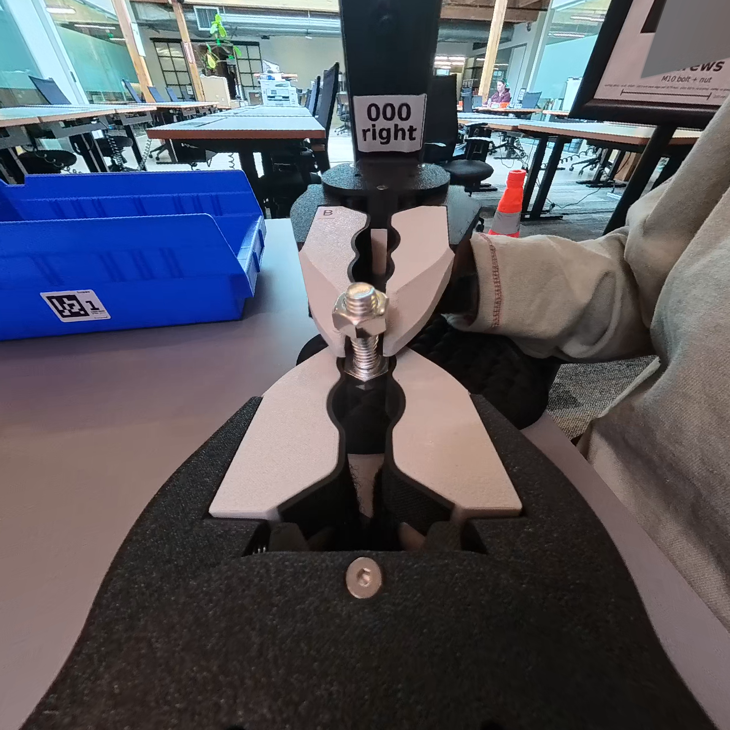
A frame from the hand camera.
Prompt: What's the z-distance of pixel column 368, row 419 from the camera (cm)? Tell me briefly.
Response: Close to 19.2 centimetres.

Prompt: What's the z-distance of pixel column 584, row 222 from the camera (cm)? Tell me briefly.
Response: Close to 290.5 centimetres.

Prompt: What's the z-distance of pixel column 653, row 369 from the camera (cm)? Tell me briefly.
Response: Close to 24.7 centimetres.

Prompt: What's the z-distance of pixel column 360, row 284 from the camera (cm)? Tell me briefly.
Response: Close to 9.3 centimetres.

